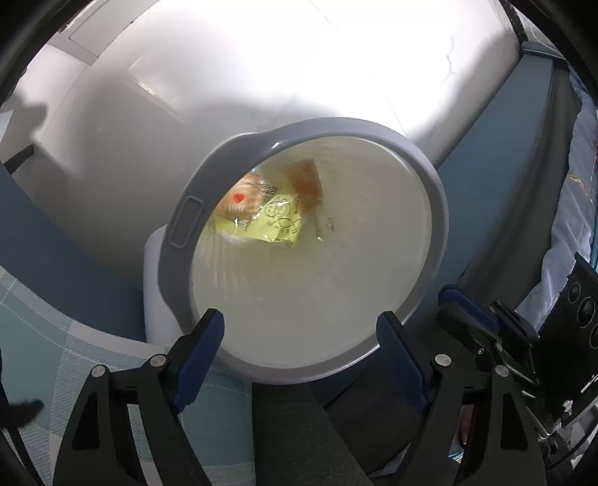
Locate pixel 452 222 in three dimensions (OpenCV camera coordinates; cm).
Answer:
(23.3, -4.8, 29.0)

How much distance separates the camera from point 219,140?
0.251 metres

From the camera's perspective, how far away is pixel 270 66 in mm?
222

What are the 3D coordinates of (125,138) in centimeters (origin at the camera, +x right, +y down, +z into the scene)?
(-21.6, -14.4, 19.9)

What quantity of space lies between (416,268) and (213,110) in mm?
285

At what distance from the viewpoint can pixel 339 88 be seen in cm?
26.6

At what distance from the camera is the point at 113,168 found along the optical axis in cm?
20.8

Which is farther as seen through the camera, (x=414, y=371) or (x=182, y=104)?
(x=182, y=104)

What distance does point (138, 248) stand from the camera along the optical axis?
271mm

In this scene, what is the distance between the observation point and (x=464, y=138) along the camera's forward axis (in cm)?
34.7

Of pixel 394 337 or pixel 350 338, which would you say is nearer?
pixel 394 337

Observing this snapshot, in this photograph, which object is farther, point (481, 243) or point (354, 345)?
point (481, 243)

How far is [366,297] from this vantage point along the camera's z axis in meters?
0.203

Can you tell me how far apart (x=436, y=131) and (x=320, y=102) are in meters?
0.267

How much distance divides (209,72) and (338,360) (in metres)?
0.350

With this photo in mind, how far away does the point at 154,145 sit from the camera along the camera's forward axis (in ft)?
0.723

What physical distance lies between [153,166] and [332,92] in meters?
0.263
